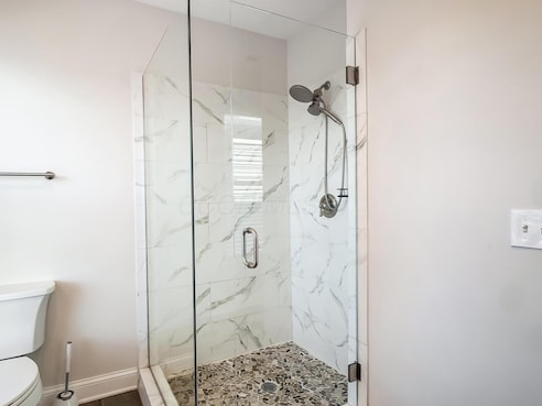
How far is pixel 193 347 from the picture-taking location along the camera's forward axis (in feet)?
5.36

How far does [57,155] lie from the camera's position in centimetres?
186

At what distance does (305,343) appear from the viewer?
2.35m

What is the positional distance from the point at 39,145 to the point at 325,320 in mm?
2166

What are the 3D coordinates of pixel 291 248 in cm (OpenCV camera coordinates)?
(14, 34, 234)

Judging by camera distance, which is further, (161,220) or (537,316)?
(161,220)

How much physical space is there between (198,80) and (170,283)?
1233 millimetres

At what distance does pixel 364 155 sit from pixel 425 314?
2.60ft

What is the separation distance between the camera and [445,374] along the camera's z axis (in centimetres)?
135

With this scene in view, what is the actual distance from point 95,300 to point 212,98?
4.95 feet

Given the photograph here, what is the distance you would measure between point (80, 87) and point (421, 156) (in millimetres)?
2012

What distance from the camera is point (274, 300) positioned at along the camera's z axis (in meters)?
2.28

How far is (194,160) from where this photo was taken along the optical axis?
65.4 inches

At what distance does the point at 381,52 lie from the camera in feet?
5.13

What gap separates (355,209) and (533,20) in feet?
3.19

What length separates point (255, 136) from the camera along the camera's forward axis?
83.2 inches

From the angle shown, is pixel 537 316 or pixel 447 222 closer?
pixel 537 316

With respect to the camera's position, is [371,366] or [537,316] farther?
[371,366]

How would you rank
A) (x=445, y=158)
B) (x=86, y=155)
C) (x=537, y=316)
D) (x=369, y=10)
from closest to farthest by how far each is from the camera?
(x=537, y=316), (x=445, y=158), (x=369, y=10), (x=86, y=155)

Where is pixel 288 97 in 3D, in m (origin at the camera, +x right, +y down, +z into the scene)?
(0.11, -0.76, 2.26)

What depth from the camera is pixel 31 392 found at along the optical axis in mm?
1342

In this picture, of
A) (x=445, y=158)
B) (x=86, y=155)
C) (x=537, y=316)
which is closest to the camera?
(x=537, y=316)

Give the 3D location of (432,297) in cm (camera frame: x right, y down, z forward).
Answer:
(68, 40, 138)
